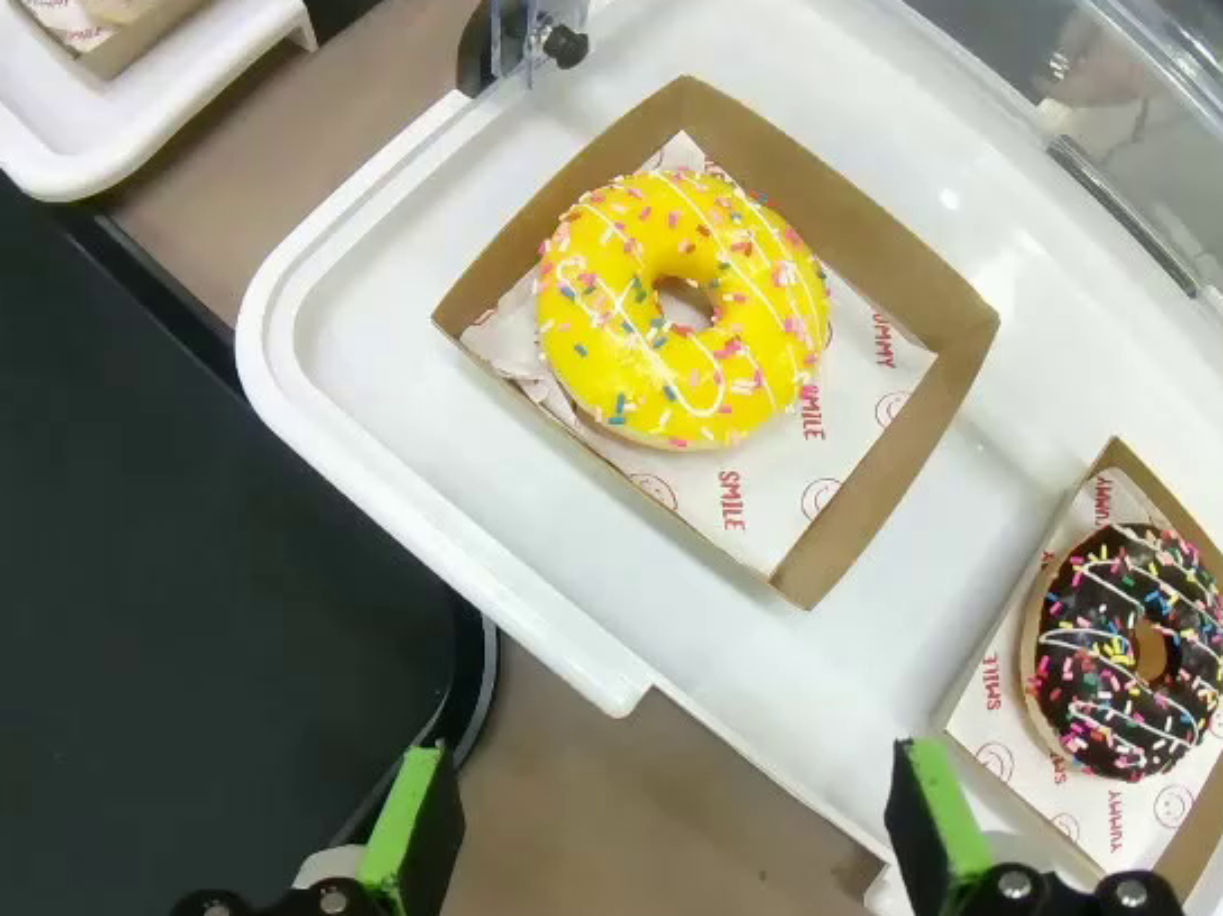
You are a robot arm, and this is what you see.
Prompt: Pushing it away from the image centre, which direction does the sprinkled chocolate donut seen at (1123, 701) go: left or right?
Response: right

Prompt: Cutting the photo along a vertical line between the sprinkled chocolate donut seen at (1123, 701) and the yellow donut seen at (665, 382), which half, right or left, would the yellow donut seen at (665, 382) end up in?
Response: left

